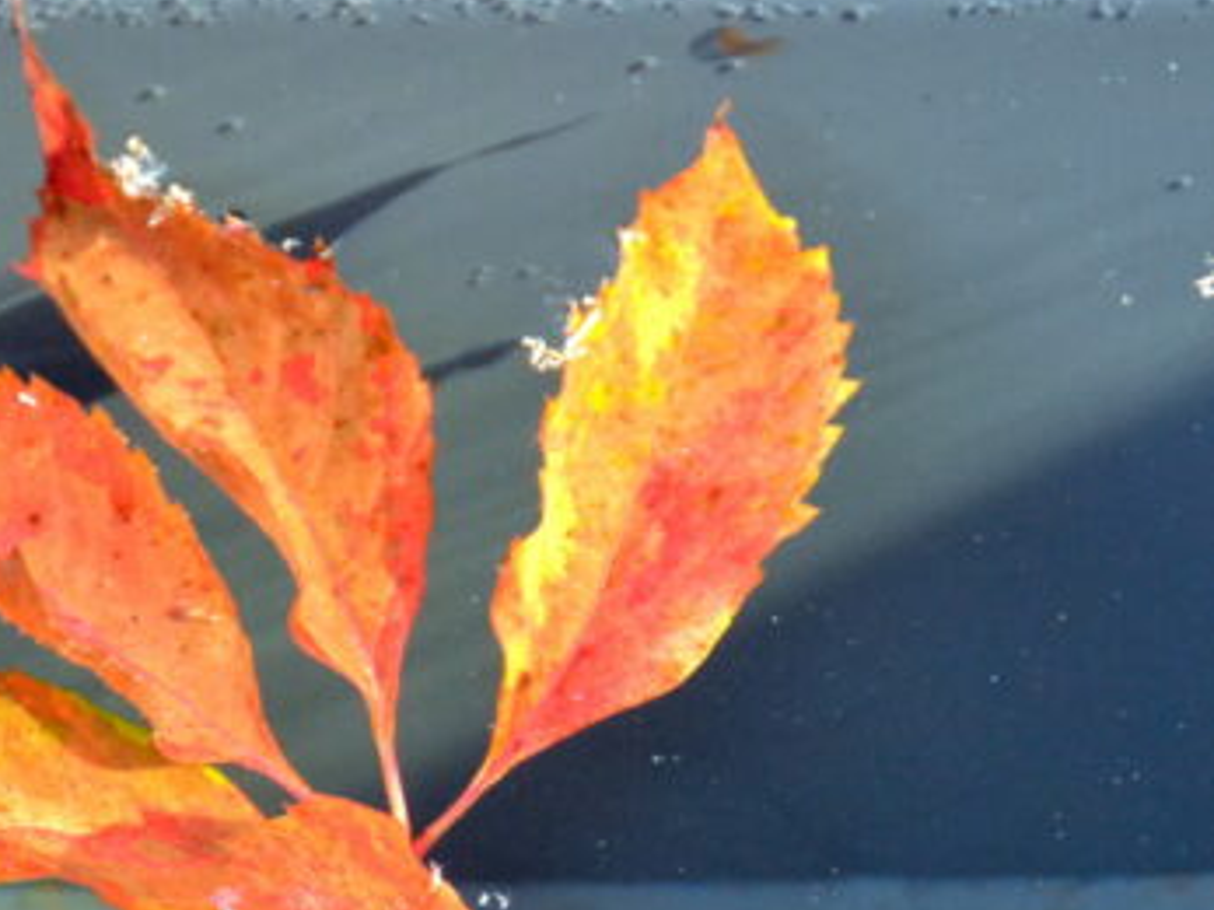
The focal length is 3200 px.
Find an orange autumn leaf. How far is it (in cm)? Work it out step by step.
Location: (253, 383)
Opposite edges: (22, 26), (414, 614)
Size in pixels = sqrt((414 - 22)^2 + (614 - 26)^2) = 707 px
Actual size: about 7.5 cm
Depth = focal length * actual size / size in pixels = 3200 * 7.5 / 707 = 33.9 cm
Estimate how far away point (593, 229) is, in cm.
42.0
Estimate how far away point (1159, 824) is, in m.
0.399
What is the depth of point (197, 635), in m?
0.351
